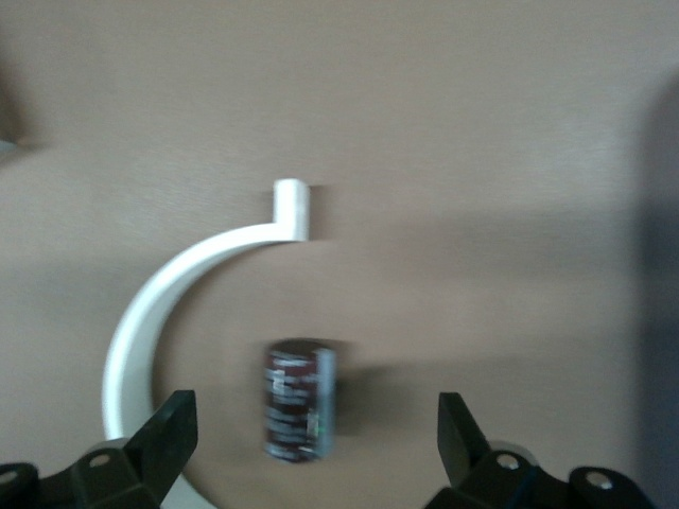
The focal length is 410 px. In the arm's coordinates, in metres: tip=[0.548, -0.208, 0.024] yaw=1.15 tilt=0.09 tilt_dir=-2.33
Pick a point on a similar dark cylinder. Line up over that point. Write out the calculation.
Similar dark cylinder: pixel (300, 401)
Spot straight below the gripper: (319, 408)
Gap right in the picture ≈ -0.007 m
Gap up in the picture ≈ 0.004 m
Picture right, in the arm's axes = (cos(yaw), sin(yaw)) = (cos(1.15), sin(1.15)) = (0.408, 0.913)
Picture up, in the arm's axes = (-sin(yaw), cos(yaw)) = (-0.913, 0.408)
Move = gap right × picture right + gap up × picture up = -0.007 × (0.408, 0.913) + 0.004 × (-0.913, 0.408) = (-0.007, -0.005) m
Target = tip + move = (0.548, -0.208) + (-0.007, -0.005) = (0.541, -0.213) m
Length of the move = √((-0.007)² + (-0.005)²) = 0.009 m
Lined up before the move (within 0.02 m)? 0.009 < 0.02, so yes
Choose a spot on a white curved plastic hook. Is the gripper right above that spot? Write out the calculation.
White curved plastic hook: pixel (179, 280)
Spot straight below the gripper: (319, 408)
Gap right in the picture ≈ -0.061 m
Gap up in the picture ≈ 0.054 m
Picture right, in the arm's axes = (cos(yaw), sin(yaw)) = (cos(1.15), sin(1.15)) = (0.408, 0.913)
Picture up, in the arm's axes = (-sin(yaw), cos(yaw)) = (-0.913, 0.408)
Move = gap right × picture right + gap up × picture up = -0.061 × (0.408, 0.913) + 0.054 × (-0.913, 0.408) = (-0.074, -0.034) m
Target = tip + move = (0.548, -0.208) + (-0.074, -0.034) = (0.474, -0.242) m
Length of the move = √((-0.074)² + (-0.034)²) = 0.081 m
Lined up (within 0.02 m)? 0.081 ≥ 0.02, so no
